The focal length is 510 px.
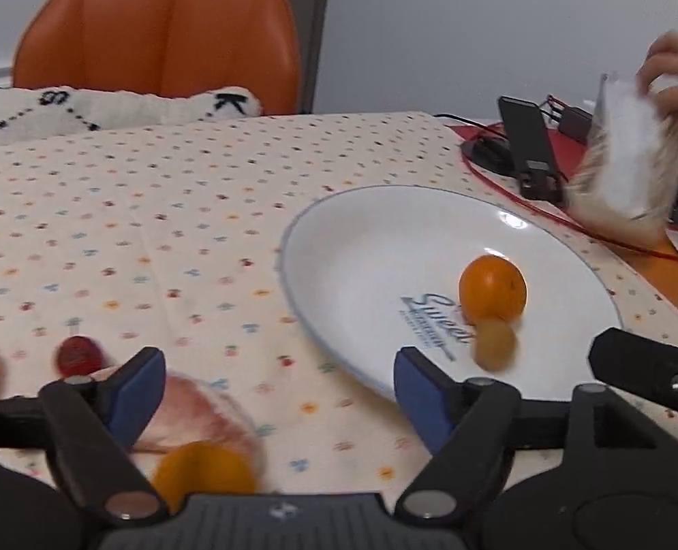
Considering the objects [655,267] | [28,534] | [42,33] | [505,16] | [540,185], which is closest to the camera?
[28,534]

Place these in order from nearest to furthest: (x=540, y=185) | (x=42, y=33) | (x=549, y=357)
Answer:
(x=549, y=357) < (x=540, y=185) < (x=42, y=33)

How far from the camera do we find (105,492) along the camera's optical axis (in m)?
0.062

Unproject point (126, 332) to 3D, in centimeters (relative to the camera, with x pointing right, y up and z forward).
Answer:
(-11.3, -3.2, 25.4)

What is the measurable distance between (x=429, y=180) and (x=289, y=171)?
0.134 m

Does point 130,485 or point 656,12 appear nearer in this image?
point 130,485

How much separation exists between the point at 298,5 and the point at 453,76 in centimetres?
74.7

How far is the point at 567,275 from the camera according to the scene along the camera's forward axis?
31.8cm

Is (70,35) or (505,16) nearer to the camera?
(70,35)

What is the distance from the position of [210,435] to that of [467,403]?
0.127 m

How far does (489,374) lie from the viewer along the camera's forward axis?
0.270 meters

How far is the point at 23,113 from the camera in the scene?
61.4cm

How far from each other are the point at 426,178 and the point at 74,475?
17.33 inches

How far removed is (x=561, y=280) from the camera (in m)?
0.318

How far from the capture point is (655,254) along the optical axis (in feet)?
1.426

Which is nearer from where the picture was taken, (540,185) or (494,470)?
(494,470)

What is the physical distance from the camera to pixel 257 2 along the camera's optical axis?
2.263 feet

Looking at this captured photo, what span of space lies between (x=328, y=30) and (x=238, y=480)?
1.795 m

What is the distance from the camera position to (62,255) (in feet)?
0.963

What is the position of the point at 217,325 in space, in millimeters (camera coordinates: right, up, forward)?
(-66, -28, 273)

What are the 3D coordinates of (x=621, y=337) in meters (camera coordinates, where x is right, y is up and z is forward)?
(0.093, -0.022, 0.147)

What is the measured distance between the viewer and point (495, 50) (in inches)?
42.79

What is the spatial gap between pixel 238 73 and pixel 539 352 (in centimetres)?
61.8
